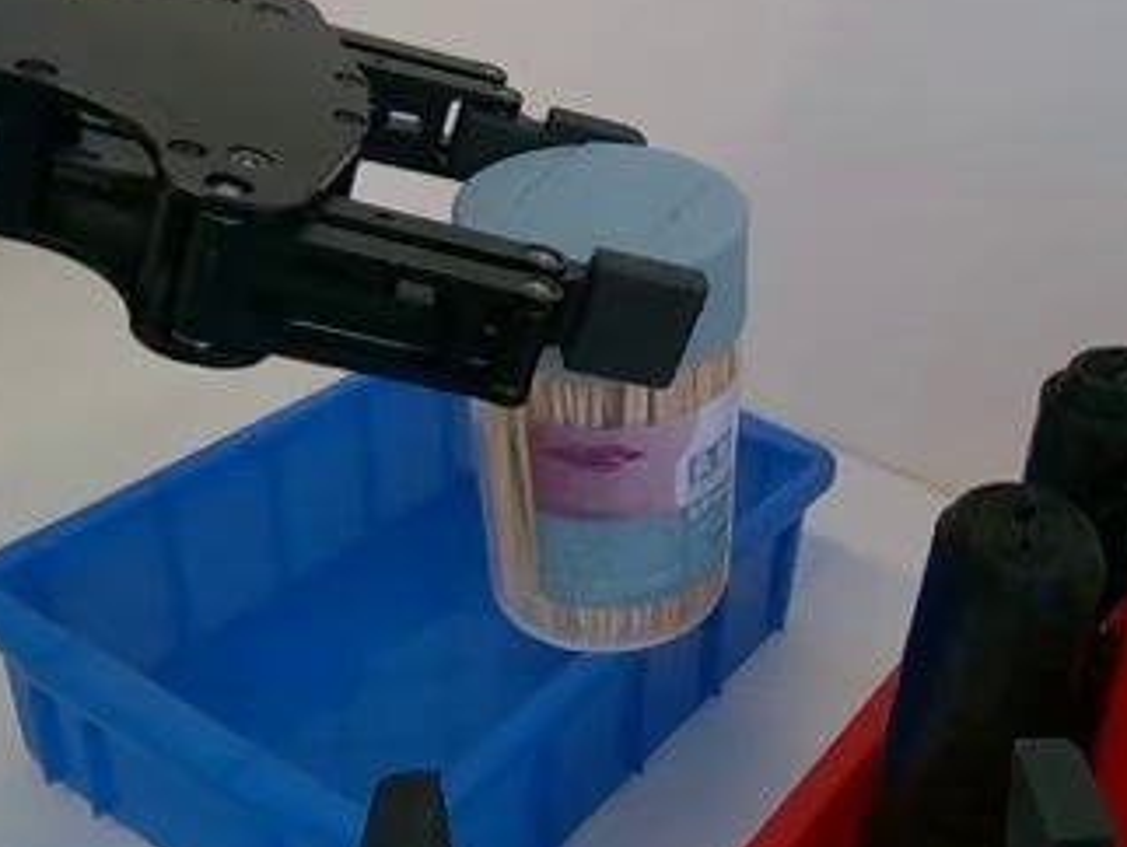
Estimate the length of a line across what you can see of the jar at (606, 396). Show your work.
Real size ~ 4.4 cm
Opposite edges: (477, 409), (735, 385)
Size in pixels = sqrt((735 - 477)**2 + (409 - 385)**2) = 259 px
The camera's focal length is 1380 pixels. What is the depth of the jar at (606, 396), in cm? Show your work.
Depth = focal length * real size / size in pixels = 1380 * 4.4 / 259 = 23.4 cm
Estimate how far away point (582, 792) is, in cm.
42.2
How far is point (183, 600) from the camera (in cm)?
47.4
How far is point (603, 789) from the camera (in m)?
0.434
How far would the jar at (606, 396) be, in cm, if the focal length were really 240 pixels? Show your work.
Depth = focal length * real size / size in pixels = 240 * 4.4 / 259 = 4.1 cm
